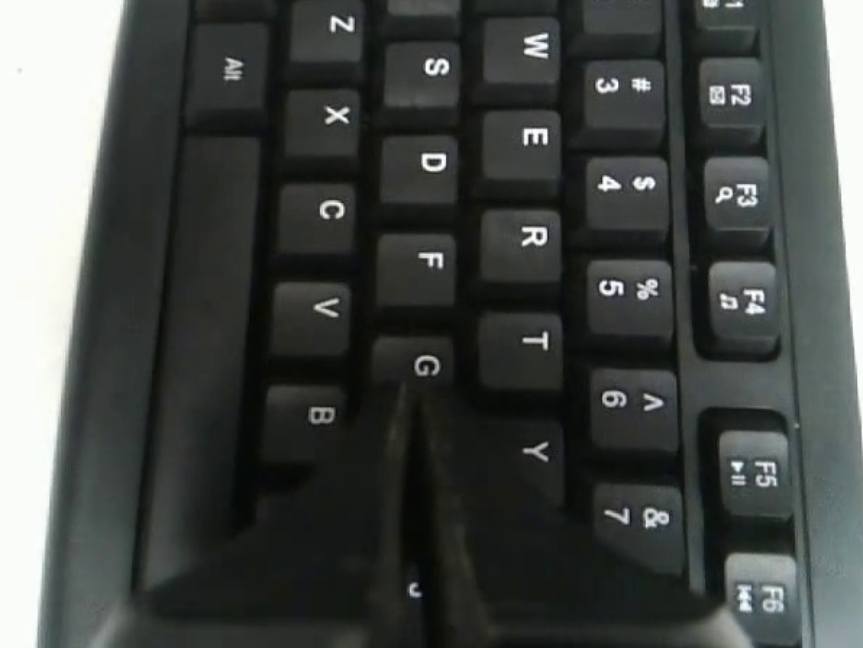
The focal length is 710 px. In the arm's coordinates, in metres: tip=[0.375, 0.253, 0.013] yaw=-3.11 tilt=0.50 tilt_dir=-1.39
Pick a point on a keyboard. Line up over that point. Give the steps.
Keyboard: pixel (524, 183)
Where the gripper would land: (416, 470)
Error right in the image ~ 0.020 m
Error up in the image ~ 0.050 m
Image right, in the arm's axes = (cos(yaw), sin(yaw)) = (cos(-3.11), sin(-3.11)) = (-1.000, -0.032)
Image up, in the arm's axes = (-sin(yaw), cos(yaw)) = (0.032, -1.000)
Move = error right * image right + error up * image up = 0.020 * (-1.000, -0.032) + 0.050 * (0.032, -1.000) = (-0.018, -0.051) m
Goal = tip + move = (0.375, 0.253) + (-0.018, -0.051) = (0.357, 0.202) m
Length of the move = sqrt((-0.018)**2 + (-0.051)**2) = 0.054 m
Lined up to begin with (within 0.02 m)? 0.054 >= 0.02, so no
